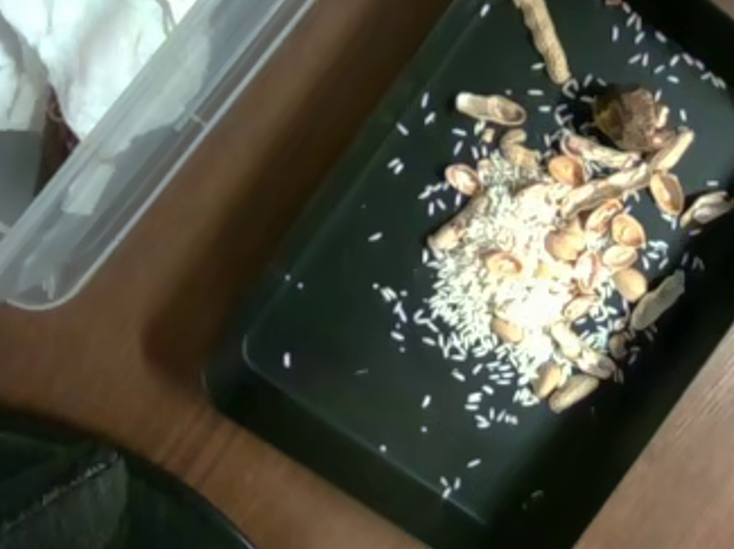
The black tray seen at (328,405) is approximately 19 cm in width.
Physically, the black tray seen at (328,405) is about 28 cm in length.
